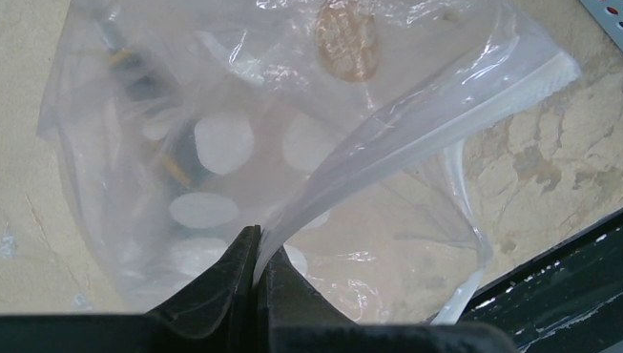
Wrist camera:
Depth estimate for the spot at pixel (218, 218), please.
I'd estimate 0.304 m.
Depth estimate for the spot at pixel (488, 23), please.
I'd estimate 0.298 m.
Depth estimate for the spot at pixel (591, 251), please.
I'd estimate 0.375 m.
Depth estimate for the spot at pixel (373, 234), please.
I'd estimate 0.336 m.
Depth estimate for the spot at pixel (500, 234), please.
I'd estimate 0.358 m.
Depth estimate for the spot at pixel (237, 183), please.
I'd estimate 0.299 m.
